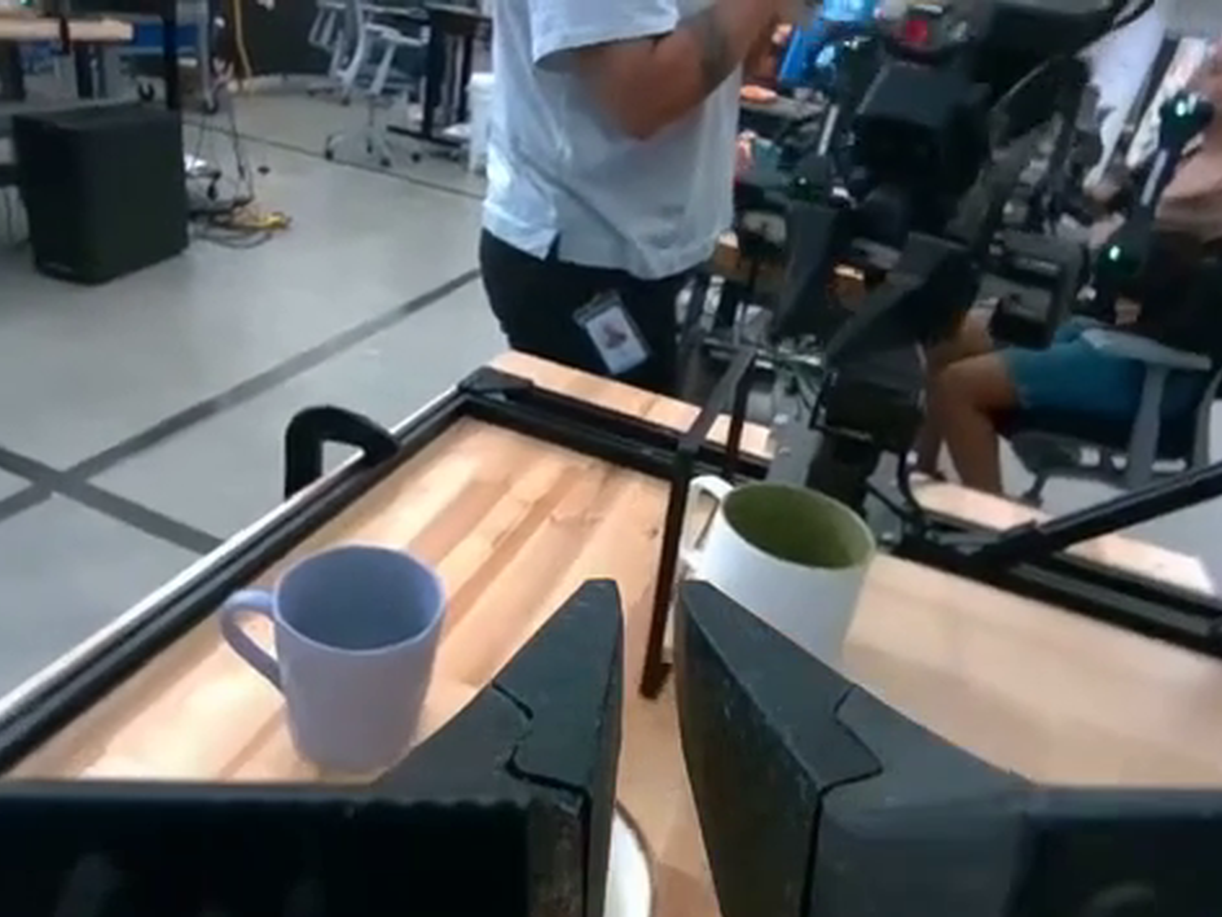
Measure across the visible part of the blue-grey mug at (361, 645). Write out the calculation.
Actual size ~ 9.7 cm
Edges: (286, 696), (443, 591)
Size in the image = sqrt((443 - 286)**2 + (696 - 591)**2) = 189 px
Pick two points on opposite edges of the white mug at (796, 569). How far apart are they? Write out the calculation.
Actual size ~ 9.1 cm
Edges: (705, 538), (857, 590)
Size in the image = sqrt((857 - 705)**2 + (590 - 538)**2) = 161 px
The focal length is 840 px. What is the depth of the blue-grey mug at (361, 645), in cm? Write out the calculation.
Depth = focal length * actual size / size in the image = 840 * 9.7 / 189 = 43.1 cm
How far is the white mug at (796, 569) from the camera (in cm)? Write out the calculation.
Depth = focal length * actual size / size in the image = 840 * 9.1 / 161 = 47.5 cm
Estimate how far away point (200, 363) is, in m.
2.786
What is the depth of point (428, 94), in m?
6.076
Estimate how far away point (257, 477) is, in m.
2.253
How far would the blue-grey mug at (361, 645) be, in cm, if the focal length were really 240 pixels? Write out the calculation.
Depth = focal length * actual size / size in the image = 240 * 9.7 / 189 = 12.3 cm
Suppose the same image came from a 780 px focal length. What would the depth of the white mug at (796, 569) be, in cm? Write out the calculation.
Depth = focal length * actual size / size in the image = 780 * 9.1 / 161 = 44.1 cm
